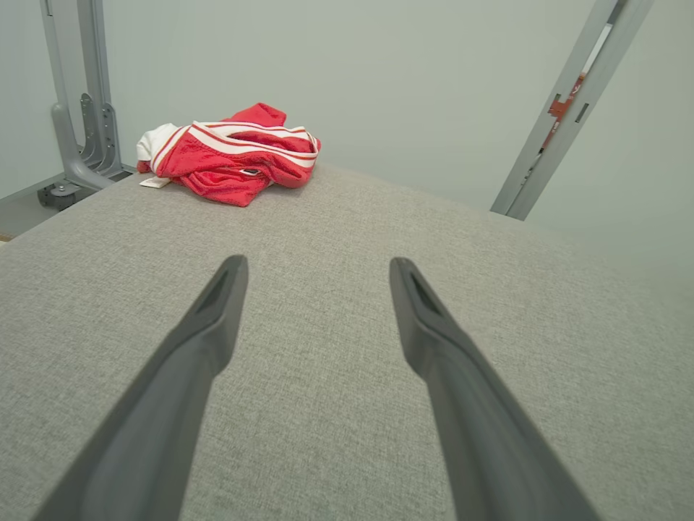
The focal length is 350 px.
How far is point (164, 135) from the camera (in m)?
0.383
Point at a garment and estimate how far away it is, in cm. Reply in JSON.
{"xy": [225, 158], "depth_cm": 36.8}
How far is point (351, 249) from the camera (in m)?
0.316
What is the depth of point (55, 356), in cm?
19.9
